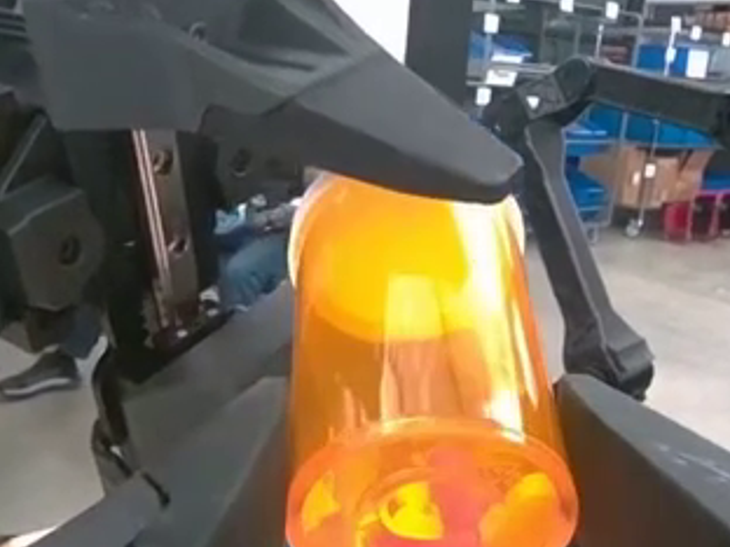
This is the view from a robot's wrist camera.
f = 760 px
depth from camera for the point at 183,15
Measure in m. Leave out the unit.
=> 0.129
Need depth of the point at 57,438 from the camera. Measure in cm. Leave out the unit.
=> 250.2
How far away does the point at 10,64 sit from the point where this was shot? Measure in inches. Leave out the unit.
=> 6.0
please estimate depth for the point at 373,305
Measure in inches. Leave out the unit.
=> 4.5
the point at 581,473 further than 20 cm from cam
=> no
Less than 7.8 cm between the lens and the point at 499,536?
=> no
